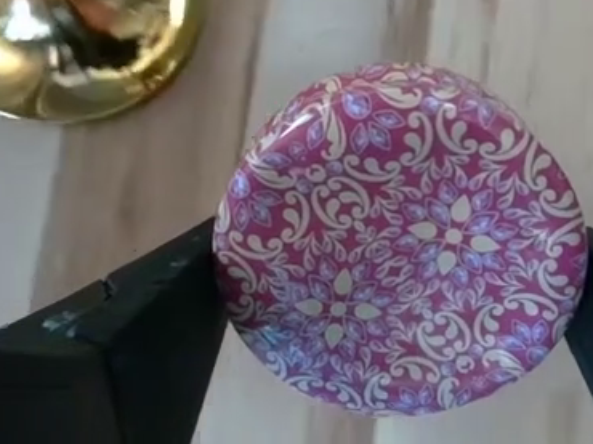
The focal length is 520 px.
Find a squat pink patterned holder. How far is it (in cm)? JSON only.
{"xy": [398, 239], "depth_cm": 8.3}
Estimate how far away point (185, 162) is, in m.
0.13
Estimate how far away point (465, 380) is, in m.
0.09
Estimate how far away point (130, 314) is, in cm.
6.6
